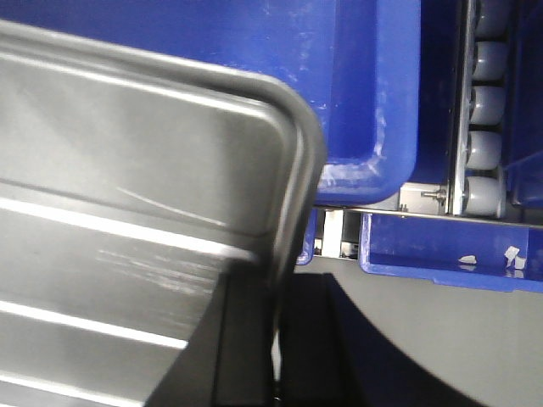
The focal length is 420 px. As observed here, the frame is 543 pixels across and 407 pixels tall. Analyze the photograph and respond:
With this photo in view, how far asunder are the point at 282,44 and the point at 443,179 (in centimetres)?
15.7

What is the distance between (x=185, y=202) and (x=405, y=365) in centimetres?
8.2

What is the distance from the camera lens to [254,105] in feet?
0.364

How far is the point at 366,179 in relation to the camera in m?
0.158

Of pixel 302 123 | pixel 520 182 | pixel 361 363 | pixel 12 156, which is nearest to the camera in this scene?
pixel 361 363

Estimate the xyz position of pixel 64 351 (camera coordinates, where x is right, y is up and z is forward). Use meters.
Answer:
(-0.079, -0.062, 0.163)

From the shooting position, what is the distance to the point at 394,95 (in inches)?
6.48

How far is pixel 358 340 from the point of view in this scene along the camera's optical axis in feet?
0.263

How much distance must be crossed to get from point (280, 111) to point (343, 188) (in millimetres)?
60

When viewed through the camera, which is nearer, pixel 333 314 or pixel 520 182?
pixel 333 314

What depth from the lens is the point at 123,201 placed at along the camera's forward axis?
0.444 ft

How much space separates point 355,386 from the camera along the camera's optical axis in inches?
2.62

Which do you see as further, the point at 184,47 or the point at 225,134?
the point at 184,47

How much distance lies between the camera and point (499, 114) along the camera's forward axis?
316 millimetres

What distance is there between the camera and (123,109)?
0.118 meters

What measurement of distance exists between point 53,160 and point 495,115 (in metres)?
0.302

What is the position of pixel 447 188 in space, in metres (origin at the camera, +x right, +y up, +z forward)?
(0.132, 0.001, 0.314)

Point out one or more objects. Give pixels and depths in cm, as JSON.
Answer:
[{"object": "roller shelf", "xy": [485, 106], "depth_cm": 31.5}]
